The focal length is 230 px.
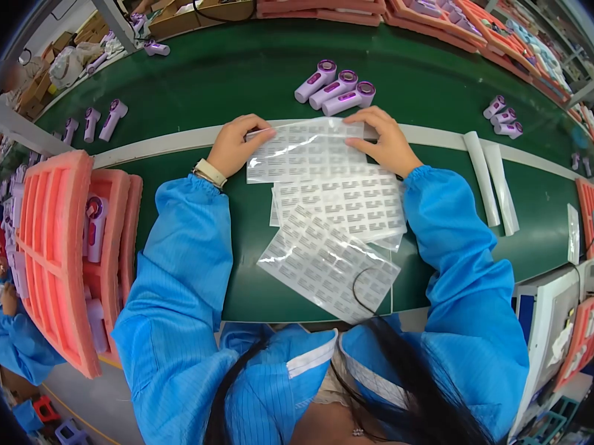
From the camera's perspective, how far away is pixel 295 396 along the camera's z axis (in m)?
0.15

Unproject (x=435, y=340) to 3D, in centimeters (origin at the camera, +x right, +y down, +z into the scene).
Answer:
(14.2, 12.2, 18.2)

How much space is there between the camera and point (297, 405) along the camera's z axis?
14.5 cm

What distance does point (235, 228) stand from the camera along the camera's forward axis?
34.7 cm

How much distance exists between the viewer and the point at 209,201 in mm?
313

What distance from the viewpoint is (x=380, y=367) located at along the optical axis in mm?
179

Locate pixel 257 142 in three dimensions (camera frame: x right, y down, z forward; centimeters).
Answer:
(-6.0, -12.1, 32.9)

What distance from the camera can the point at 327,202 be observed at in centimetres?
35.1

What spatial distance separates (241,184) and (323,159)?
138mm

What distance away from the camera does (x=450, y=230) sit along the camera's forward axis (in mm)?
276

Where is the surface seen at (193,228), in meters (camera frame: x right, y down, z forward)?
(-0.138, 0.008, 0.284)

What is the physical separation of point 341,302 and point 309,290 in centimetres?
5.3

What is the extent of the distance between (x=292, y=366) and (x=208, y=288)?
0.604ft

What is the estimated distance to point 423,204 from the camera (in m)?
0.28

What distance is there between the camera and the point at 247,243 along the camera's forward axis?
1.135ft

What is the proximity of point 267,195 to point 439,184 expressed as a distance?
26.1cm
